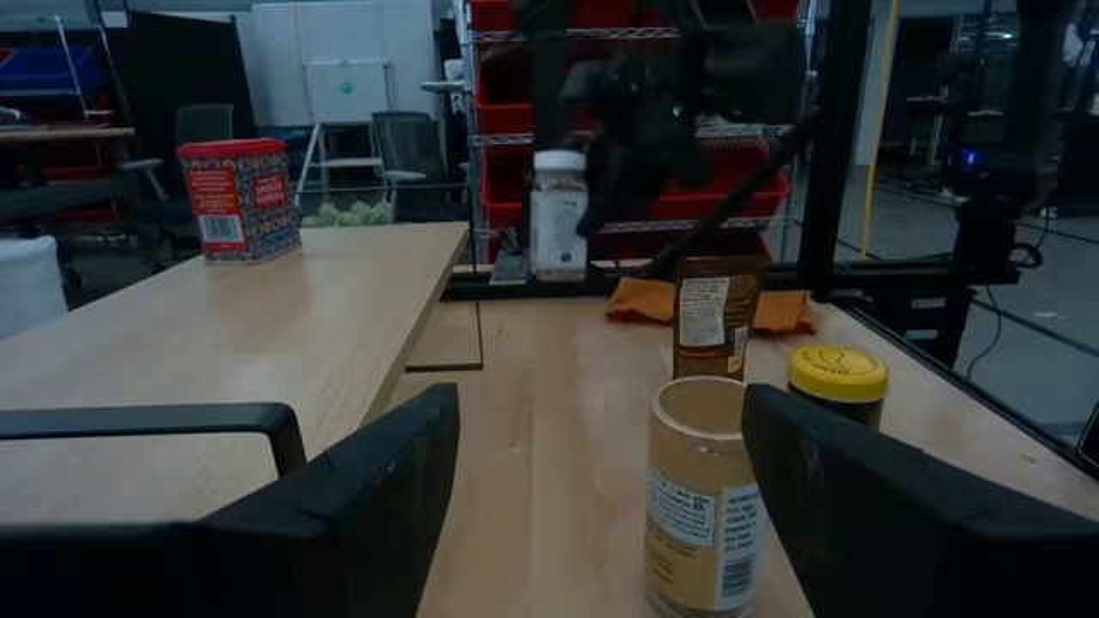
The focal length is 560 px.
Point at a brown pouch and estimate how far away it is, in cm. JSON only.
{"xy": [716, 318], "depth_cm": 47.0}
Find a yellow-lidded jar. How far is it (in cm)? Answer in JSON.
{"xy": [838, 385], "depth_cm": 28.8}
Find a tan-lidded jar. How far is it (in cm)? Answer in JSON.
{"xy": [703, 495], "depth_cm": 24.3}
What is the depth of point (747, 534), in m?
0.251
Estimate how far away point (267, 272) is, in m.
0.370
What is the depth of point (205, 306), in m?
0.304
